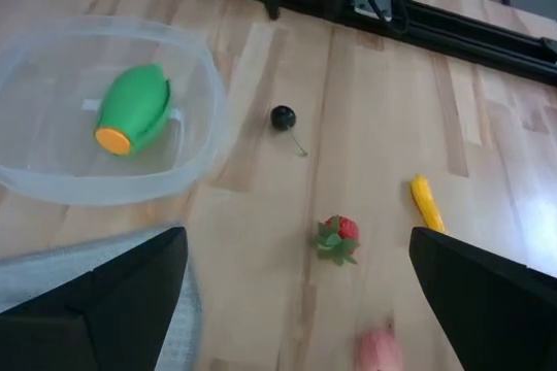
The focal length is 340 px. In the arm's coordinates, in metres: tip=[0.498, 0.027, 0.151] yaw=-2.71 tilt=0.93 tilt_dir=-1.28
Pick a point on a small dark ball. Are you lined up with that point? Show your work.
Small dark ball: pixel (283, 116)
Where the gripper would land if it went straight down: (251, 325)
Offset right in the picture ≈ 0.019 m
Offset up in the picture ≈ 0.182 m
Picture right, in the arm's axes = (cos(yaw), sin(yaw)) = (cos(-2.71), sin(-2.71)) = (-0.908, -0.418)
Picture up, in the arm's axes = (-sin(yaw), cos(yaw)) = (0.418, -0.908)
Move = offset right * picture right + offset up * picture up = 0.019 * (-0.908, -0.418) + 0.182 * (0.418, -0.908) = (0.059, -0.173) m
New position = tip + move = (0.498, 0.027) + (0.059, -0.173) = (0.557, -0.146) m
Distance to move = sqrt(0.059^2 + (-0.173)^2) = 0.183 m
Lined up (within 0.02 m)? 0.183 >= 0.02, so no
